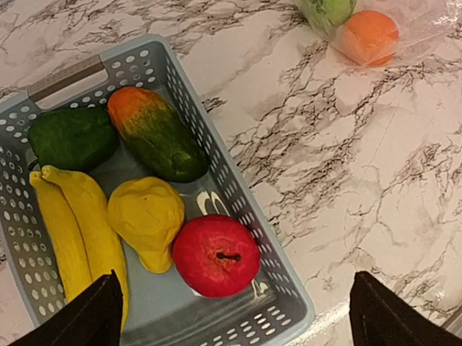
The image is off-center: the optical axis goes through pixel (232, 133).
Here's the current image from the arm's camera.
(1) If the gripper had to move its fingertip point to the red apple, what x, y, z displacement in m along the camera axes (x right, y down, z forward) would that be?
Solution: (-0.013, 0.047, 0.143)
